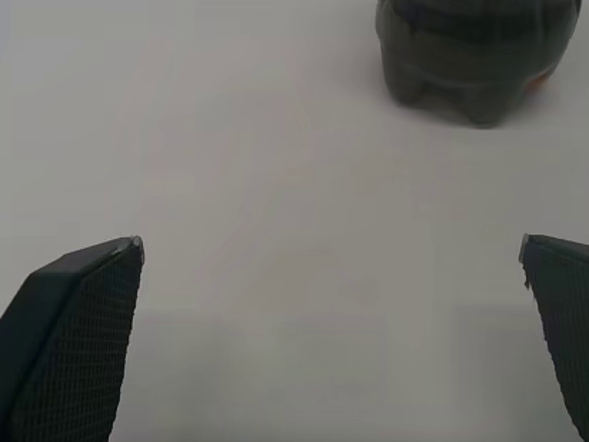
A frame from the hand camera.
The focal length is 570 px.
What is the depth value of the surface at column 515, row 129?
approx. 17.7 centimetres
how much farther is the surface at column 556, row 10 compared to the surface at column 262, row 426
approx. 3.4 centimetres
Determine whether the surface at column 576, row 379 is located at a distance greater than 4 centimetres from the camera.
yep
How much farther into the scene does the surface at column 441, row 133 lie than the surface at column 272, row 354?
approx. 5.3 centimetres
How far is the surface at column 65, row 436 from where the picture was taken?
approx. 6.8 centimetres
Can you estimate how far the surface at column 556, row 10 is from the surface at column 576, row 379?
approx. 10.5 centimetres
Judging from the image, how far is the surface at column 272, row 354 from the surface at column 515, row 129?
approx. 10.7 centimetres
